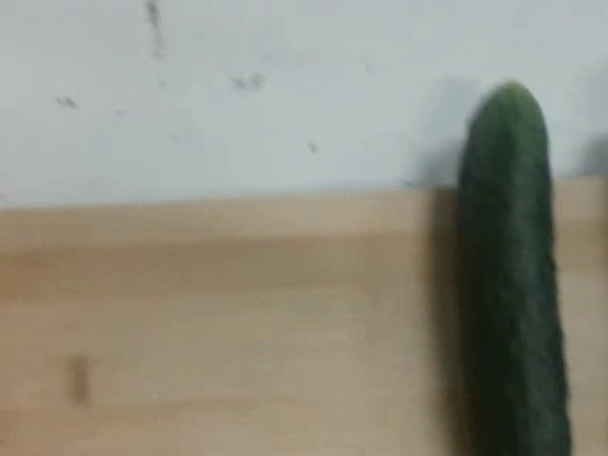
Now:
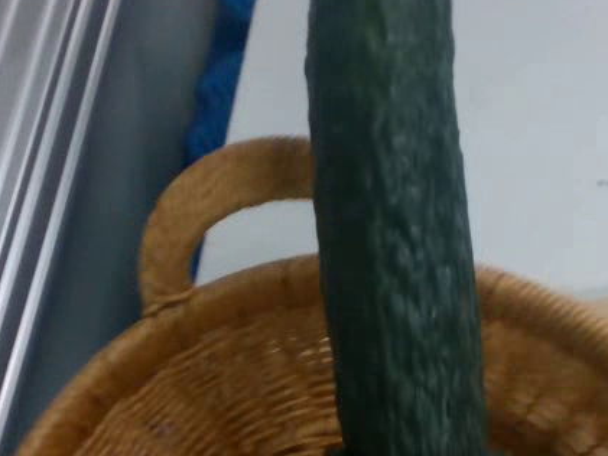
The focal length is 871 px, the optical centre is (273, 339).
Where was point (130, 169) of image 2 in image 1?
out of view
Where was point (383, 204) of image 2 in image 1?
out of view
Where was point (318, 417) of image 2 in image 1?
out of view
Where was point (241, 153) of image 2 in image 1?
out of view
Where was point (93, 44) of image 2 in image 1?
out of view
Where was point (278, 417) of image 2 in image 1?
out of view
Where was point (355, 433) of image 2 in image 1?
out of view
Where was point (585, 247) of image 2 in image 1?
[25, 159]
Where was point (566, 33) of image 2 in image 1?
out of view
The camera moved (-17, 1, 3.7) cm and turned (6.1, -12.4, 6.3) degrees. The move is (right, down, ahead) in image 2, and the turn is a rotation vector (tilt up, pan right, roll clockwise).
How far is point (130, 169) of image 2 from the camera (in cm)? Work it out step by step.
Same point in image 1: out of view, so can't triangulate
Depth by eye ≈ 78.5 cm
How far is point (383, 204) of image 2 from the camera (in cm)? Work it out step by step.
Same point in image 1: out of view, so can't triangulate
Depth by eye ≈ 15.4 cm
